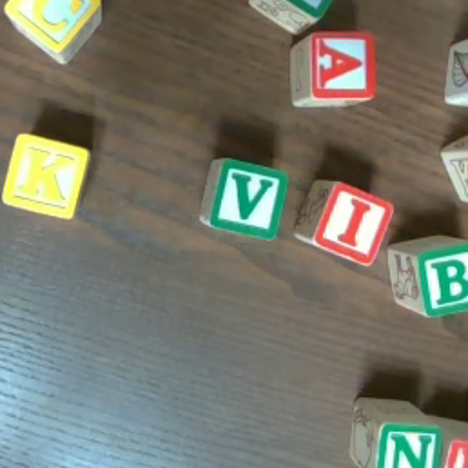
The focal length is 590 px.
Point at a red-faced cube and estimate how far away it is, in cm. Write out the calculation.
Position in the image: (332, 57)
Endpoints: (291, 69), (374, 69)
Size in the image = 374 - 291 = 83 px
True size ≈ 3.7 cm
Depth = focal length · true size / size in the image = 590 · 3.7 / 83 = 26.3 cm
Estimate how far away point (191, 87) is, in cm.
28.0
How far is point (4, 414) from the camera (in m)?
0.271
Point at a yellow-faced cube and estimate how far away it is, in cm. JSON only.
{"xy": [55, 4], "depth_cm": 24.3}
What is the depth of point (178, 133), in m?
0.279
